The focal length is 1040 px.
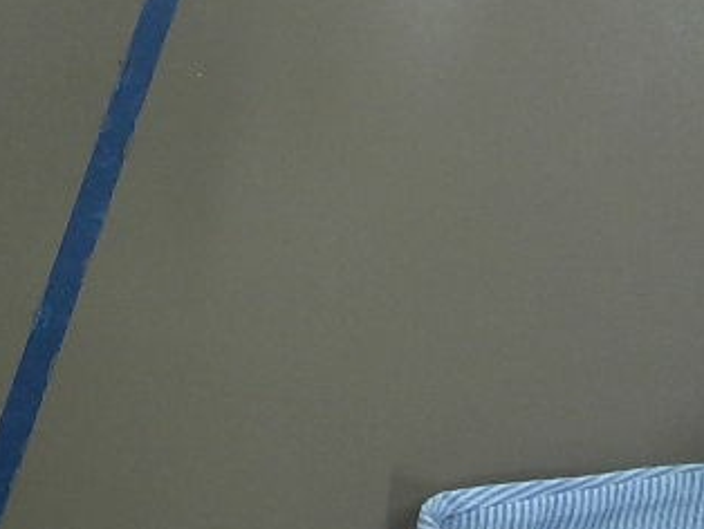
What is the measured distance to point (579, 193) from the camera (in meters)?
0.334

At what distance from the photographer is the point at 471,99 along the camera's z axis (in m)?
0.334

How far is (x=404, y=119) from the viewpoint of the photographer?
1.083 ft

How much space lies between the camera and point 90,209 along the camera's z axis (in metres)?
0.311

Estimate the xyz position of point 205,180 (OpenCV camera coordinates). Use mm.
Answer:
(-45, -26, 318)

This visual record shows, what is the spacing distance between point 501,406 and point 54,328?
0.136 meters

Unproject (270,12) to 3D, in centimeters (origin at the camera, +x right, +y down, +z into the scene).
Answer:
(-2.6, -8.0, 33.0)

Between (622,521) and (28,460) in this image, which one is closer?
(28,460)

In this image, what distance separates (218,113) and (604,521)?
16.9 cm

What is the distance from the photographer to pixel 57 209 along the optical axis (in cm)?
31.0

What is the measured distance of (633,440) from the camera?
323 millimetres

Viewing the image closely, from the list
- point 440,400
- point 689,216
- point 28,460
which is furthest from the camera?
point 689,216

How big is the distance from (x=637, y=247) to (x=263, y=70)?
0.130 m

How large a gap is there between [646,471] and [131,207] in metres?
0.175

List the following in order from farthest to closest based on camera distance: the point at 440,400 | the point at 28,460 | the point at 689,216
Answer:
1. the point at 689,216
2. the point at 440,400
3. the point at 28,460

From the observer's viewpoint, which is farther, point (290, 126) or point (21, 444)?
point (290, 126)

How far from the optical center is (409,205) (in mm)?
325

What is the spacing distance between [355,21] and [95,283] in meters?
0.117

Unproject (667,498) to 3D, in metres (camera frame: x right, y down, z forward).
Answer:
(0.094, 0.070, 0.321)

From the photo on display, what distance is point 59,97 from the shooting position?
0.316 meters

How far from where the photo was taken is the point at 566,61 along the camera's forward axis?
34.1 cm

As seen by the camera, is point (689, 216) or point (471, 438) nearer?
point (471, 438)

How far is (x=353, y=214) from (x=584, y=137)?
79 millimetres
